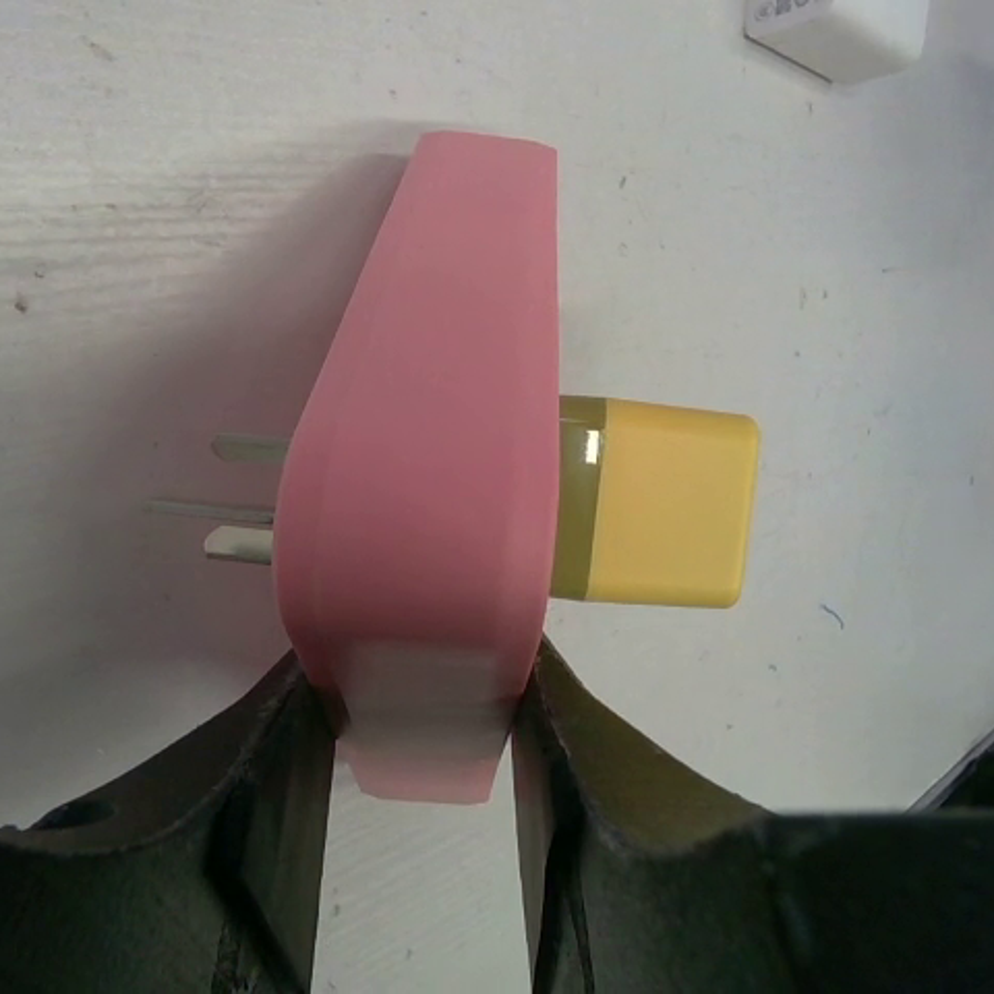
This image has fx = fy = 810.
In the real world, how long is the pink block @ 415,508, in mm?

136

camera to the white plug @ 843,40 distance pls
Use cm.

25.0

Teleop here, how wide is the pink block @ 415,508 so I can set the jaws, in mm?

31

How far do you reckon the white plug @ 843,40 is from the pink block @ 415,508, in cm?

24.8

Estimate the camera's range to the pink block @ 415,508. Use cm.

9.1

